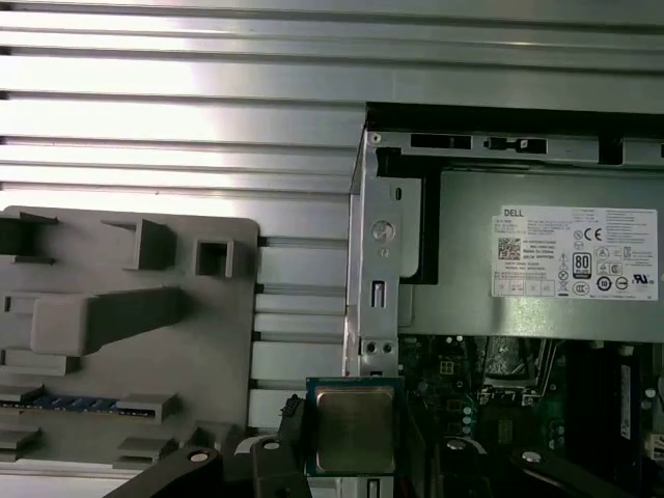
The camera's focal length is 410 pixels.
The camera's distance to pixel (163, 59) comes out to 0.356m.
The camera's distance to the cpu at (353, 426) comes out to 0.149m.
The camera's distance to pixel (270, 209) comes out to 0.348m.
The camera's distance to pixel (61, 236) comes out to 0.340m.
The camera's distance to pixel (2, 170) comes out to 0.351m.
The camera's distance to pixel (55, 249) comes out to 0.339m.
